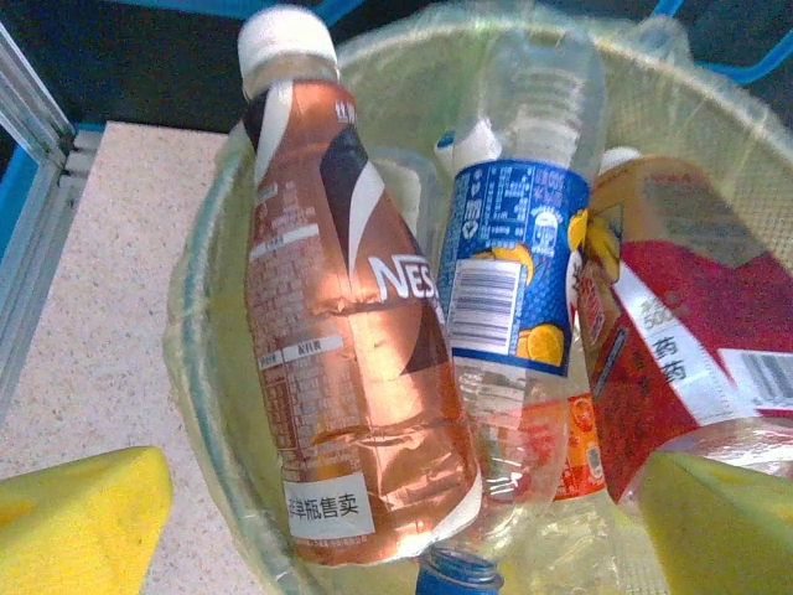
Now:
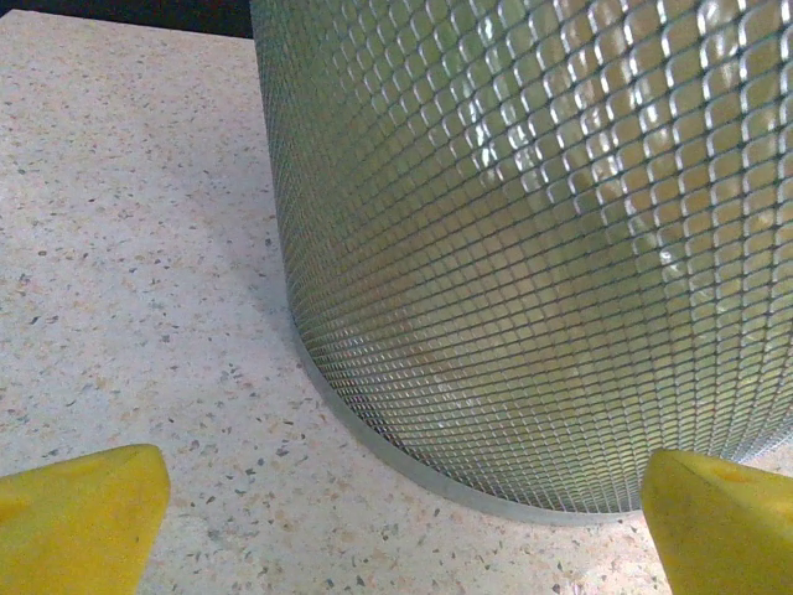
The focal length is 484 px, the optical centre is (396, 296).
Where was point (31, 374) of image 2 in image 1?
[185, 459]
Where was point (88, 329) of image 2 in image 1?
hidden
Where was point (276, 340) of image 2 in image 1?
hidden
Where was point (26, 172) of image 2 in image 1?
[153, 313]
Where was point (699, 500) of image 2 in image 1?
on the gripper
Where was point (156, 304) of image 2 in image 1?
hidden
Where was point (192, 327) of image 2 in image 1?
hidden
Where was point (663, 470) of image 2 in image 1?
on the gripper
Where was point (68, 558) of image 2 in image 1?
on the gripper
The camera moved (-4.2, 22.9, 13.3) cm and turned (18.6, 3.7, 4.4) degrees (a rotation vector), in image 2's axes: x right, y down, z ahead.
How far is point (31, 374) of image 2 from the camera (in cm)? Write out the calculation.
Same point in image 1: (185, 459)
Lens distortion: small
Corrected for the turn = (185, 459) rotated by (-18.6, -3.7, -4.4) degrees = (122, 697)
Parallax in y = 697 − 374 = 323 px
Pixels from centre = 697 − 296 = 401 px
Depth = (focal length × move down − pixels from centre × move ahead) ÷ parallax = (484 × 22.9 − 401 × 13.3) ÷ 323 = (11083.6 − 5333.3) ÷ 323 = 5750.3 ÷ 323 = 17.8 cm
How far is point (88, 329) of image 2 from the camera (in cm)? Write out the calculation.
Same point in image 1: hidden, so can't triangulate
Depth ≈ 19.3 cm
